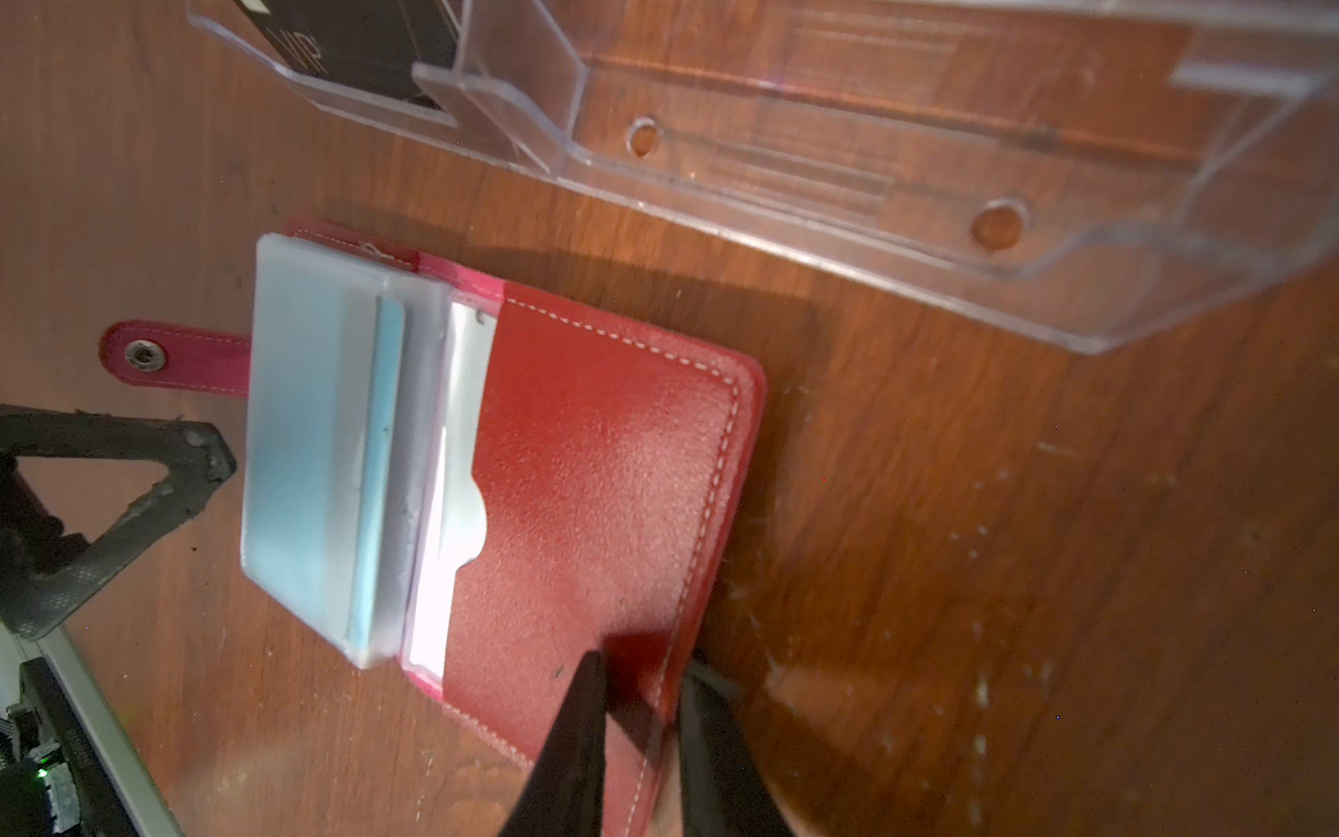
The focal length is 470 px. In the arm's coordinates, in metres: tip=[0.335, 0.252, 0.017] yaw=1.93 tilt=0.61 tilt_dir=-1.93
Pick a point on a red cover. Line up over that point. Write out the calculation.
Red cover: at (621, 413)
Where the gripper would land: (636, 677)
Error right in the picture ≈ -0.001 m
Error up in the picture ≈ 0.049 m
Picture right, in the arm's axes = (cos(yaw), sin(yaw)) = (cos(1.93), sin(1.93)) = (-0.352, 0.936)
Picture up, in the arm's axes = (-sin(yaw), cos(yaw)) = (-0.936, -0.352)
Move = error right × picture right + error up × picture up = -0.001 × (-0.352, 0.936) + 0.049 × (-0.936, -0.352) = (-0.046, -0.018) m
New position = tip + move = (0.335, 0.252) + (-0.046, -0.018) = (0.289, 0.234) m
Distance to move = √((-0.046)² + (-0.018)²) = 0.049 m
Lined up before the move (within 0.02 m)? 0.049 ≥ 0.02, so no
